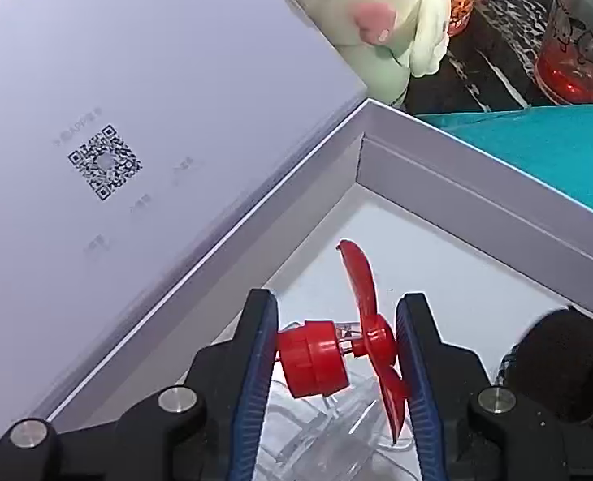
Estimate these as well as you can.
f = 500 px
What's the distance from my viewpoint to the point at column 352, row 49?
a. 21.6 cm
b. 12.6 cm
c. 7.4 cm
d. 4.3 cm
a

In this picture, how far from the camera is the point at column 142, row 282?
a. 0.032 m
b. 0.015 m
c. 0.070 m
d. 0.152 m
d

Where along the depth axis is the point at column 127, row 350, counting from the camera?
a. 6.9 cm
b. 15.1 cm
b

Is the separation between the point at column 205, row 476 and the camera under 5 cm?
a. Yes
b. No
b

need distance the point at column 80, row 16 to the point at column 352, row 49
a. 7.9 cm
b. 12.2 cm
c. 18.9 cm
b

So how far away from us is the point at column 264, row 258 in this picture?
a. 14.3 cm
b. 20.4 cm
b

